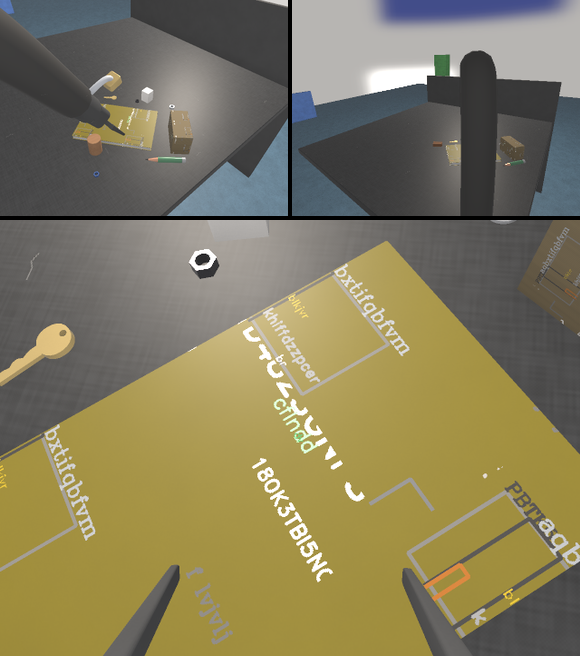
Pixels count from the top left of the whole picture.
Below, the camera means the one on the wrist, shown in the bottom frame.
> Which way is the nut at [202, 259], left or right of the gripper jaws?
Confirmed: left.
> Say the depth of the nut at [202, 259].
24.6 cm from the camera.
